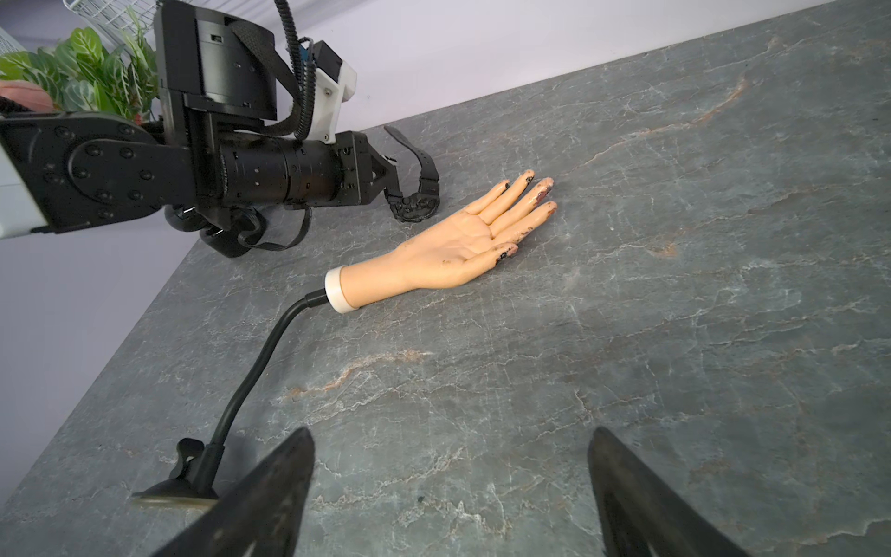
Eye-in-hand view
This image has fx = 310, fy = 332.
Distance of the black gooseneck stem near column 250, row 377 from the gripper fingertips? Round it. Reply in plain English. Something like 31 cm.
What lateral offset do the fingertips have to make up to be aligned with the spot near column 419, row 205? Round it. Reply in plain English. From here, 4 cm left.
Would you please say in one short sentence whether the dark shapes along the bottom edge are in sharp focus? No, the dark shapes along the bottom edge are blurry.
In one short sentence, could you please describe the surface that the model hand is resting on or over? It is a flat, dark grey surface with a marble-like pattern of pale and rusty veins.
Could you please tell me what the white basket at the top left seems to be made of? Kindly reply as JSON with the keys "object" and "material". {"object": "white basket", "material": "wire, probably coated metal"}
